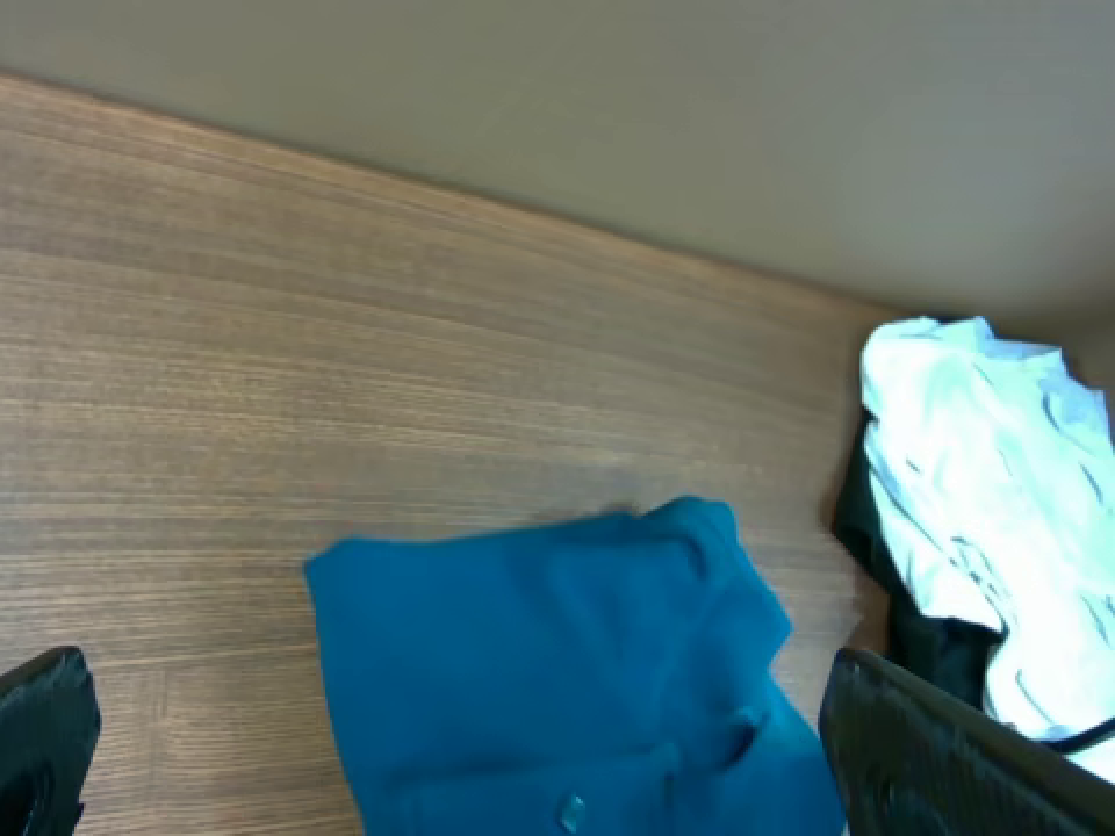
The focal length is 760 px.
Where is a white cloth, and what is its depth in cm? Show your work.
Position in the image: (1000, 467)
Endpoints: (966, 322), (1053, 738)
Apparent span = sqrt((1053 - 966)**2 + (738 - 322)**2) = 425 px
Actual span ~ 35.3 cm
Depth = focal length * actual span / apparent span = 760 * 35.3 / 425 = 63.1 cm
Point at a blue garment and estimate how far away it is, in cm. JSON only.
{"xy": [560, 704], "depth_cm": 37.3}
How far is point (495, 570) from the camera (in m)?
0.387
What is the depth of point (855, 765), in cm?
8.8
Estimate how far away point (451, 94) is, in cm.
40.4
